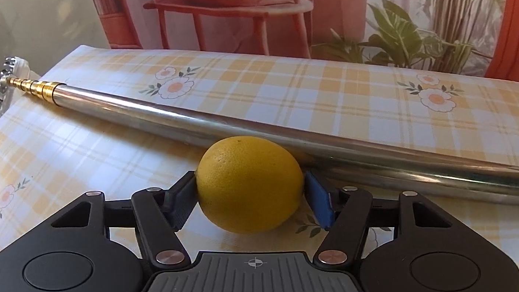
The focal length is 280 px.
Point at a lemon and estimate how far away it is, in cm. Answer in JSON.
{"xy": [249, 184], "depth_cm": 11.9}
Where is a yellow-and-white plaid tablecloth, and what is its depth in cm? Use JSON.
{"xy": [302, 90], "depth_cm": 25.8}
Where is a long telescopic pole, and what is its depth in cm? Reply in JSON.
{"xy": [228, 127], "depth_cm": 18.9}
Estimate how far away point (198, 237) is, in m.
0.158
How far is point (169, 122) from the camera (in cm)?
20.8
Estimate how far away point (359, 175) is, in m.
0.157
